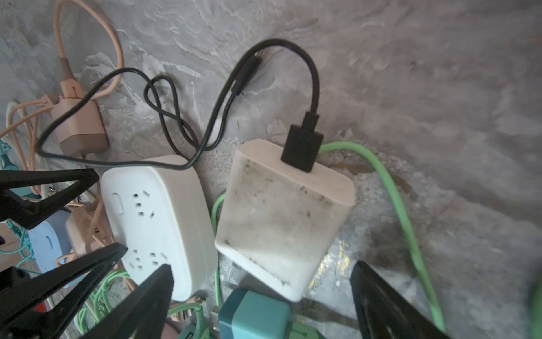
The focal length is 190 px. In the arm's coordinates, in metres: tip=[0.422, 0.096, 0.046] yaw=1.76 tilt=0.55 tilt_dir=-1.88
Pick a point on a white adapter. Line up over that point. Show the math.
White adapter: at (157, 210)
Where the gripper would land: (256, 273)
Error right in the image ≈ -0.074 m
Error up in the image ≈ 0.016 m
Image right, in the arm's axes = (cos(yaw), sin(yaw)) = (cos(1.76), sin(1.76)) = (-0.188, 0.982)
Image up, in the arm's axes = (-sin(yaw), cos(yaw)) = (-0.982, -0.188)
Move = error right × image right + error up × image up = -0.074 × (-0.188, 0.982) + 0.016 × (-0.982, -0.188) = (-0.002, -0.076) m
New position = tip + move = (0.422, 0.096) + (-0.002, -0.076) = (0.420, 0.020) m
Length of the move = √((-0.002)² + (-0.076)²) = 0.076 m
Lined up already (within 0.02 m)? 0.076 ≥ 0.02, so no
